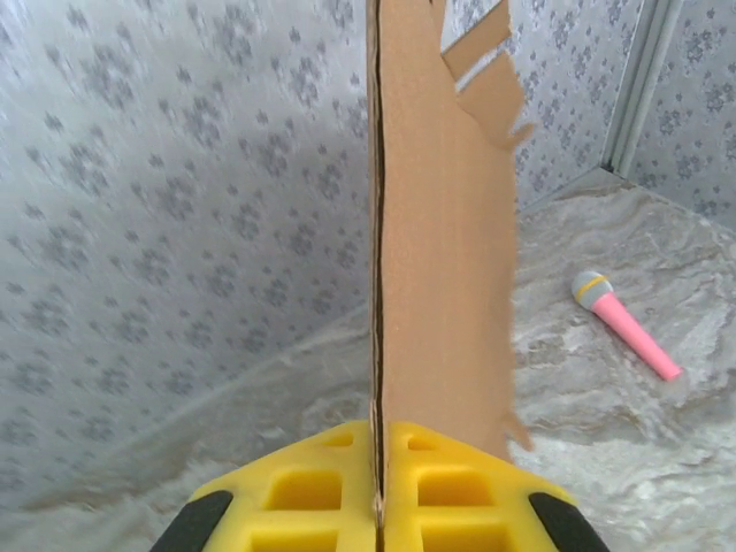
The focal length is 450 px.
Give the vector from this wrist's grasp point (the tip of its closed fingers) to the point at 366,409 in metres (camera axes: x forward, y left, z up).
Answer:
(0.510, 0.011, -0.143)

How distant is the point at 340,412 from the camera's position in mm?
605

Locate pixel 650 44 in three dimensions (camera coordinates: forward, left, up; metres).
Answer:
(0.741, -0.460, 0.386)

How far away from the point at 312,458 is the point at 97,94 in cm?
43.0

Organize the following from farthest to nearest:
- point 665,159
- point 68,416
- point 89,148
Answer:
point 665,159, point 68,416, point 89,148

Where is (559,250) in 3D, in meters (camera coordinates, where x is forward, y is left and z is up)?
(0.752, -0.311, 0.044)

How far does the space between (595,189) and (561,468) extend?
0.55m

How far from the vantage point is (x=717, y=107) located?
720 mm

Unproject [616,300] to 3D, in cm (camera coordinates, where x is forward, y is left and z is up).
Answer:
(62.6, -34.0, -3.4)

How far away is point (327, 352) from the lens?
674mm

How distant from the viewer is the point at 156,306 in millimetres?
538

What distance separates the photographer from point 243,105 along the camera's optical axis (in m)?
0.46

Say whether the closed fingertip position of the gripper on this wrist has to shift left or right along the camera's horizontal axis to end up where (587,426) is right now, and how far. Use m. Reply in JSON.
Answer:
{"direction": "right", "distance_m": 0.260}

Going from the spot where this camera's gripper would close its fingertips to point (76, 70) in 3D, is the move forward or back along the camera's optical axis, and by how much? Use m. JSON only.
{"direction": "forward", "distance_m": 0.276}

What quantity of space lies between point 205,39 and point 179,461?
50.2cm

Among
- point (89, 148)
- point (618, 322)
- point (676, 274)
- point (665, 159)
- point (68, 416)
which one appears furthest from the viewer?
point (665, 159)

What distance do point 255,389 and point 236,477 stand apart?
61.3cm

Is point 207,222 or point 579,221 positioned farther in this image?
point 579,221

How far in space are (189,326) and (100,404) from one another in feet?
0.49

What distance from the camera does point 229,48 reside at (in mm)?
422

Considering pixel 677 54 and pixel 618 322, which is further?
pixel 677 54

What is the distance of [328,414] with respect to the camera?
1.984 ft

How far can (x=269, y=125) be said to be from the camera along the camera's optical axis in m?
0.49

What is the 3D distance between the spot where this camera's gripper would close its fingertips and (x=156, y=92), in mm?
426

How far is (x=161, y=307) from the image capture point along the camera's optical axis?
0.54 metres

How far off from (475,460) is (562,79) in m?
0.77
